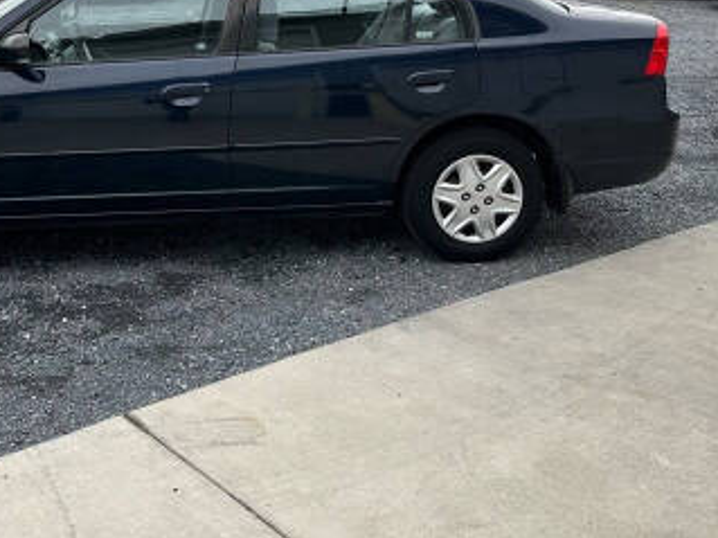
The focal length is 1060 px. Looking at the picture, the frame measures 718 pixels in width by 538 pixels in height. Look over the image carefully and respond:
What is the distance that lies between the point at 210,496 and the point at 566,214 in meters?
3.27

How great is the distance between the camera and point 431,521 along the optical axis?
9.91 ft

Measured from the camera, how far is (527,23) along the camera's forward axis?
4.80m

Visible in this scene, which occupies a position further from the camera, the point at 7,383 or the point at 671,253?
the point at 671,253

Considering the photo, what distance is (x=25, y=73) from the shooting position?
4319mm

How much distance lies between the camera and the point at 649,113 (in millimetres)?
4989

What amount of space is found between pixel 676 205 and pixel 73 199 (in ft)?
11.1

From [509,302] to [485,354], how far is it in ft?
1.81

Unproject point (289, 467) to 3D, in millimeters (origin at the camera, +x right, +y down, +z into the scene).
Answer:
(-214, 591, 3241)

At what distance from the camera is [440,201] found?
4.87 meters

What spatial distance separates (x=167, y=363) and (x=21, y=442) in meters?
0.70

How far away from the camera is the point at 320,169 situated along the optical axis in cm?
469

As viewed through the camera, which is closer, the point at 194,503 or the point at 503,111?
the point at 194,503

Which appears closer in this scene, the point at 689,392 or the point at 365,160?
the point at 689,392

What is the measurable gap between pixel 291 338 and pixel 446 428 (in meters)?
0.87

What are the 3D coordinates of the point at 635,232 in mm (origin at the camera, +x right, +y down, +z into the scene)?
(1404, -193, 5561)

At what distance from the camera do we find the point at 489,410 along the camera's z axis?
11.9ft

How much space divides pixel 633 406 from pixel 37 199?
99.8 inches

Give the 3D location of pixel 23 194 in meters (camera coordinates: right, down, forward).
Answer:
(-1.45, -0.32, 4.44)

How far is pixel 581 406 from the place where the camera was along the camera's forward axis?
3693mm

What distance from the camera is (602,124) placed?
16.2ft

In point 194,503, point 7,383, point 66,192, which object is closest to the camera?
point 194,503

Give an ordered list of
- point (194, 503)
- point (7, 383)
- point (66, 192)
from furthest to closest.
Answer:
point (66, 192) > point (7, 383) > point (194, 503)
